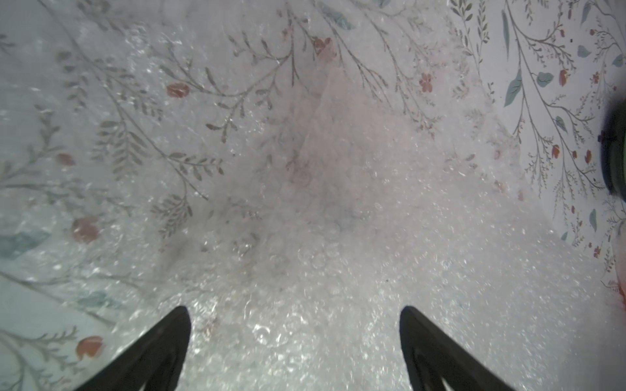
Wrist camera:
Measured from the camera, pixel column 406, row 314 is 9.3 centimeters away.
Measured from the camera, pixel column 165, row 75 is 11.3 centimeters away.
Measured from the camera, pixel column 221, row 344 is 12.9 centimeters away.
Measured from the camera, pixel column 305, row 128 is 13.9 centimeters away.
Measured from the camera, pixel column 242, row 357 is 13.3 centimeters away.
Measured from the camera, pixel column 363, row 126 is 15.3 centimeters away.
